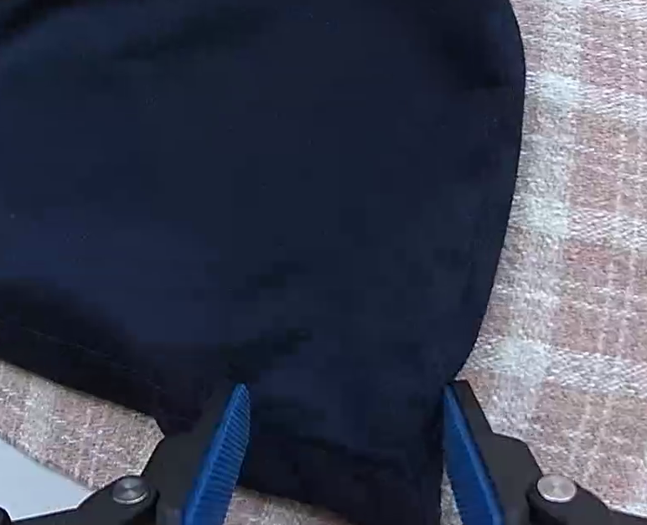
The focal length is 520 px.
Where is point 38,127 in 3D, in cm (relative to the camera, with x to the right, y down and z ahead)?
(-11.5, -5.4, 18.0)

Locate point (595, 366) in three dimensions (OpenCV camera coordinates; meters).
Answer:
(0.078, 0.030, 0.132)

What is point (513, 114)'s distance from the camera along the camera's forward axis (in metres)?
0.143

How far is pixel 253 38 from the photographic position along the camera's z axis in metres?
0.162

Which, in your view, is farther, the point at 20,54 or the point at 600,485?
the point at 20,54

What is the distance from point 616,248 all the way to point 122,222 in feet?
0.519

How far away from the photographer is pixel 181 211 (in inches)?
6.33

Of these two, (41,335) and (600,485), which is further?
(41,335)

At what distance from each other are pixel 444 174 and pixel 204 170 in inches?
2.94

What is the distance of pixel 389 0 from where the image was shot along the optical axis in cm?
15.3

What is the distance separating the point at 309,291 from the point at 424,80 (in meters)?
0.073

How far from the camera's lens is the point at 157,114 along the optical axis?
6.55 inches

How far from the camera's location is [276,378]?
147mm

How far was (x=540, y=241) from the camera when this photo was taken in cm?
14.1

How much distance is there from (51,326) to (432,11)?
0.171 metres

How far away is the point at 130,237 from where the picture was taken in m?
0.164

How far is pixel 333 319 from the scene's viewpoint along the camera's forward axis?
5.78 inches

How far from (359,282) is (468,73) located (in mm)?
73

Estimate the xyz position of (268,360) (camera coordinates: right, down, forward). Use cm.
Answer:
(-1.6, 2.9, 14.8)

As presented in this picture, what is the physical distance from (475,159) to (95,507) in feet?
0.427
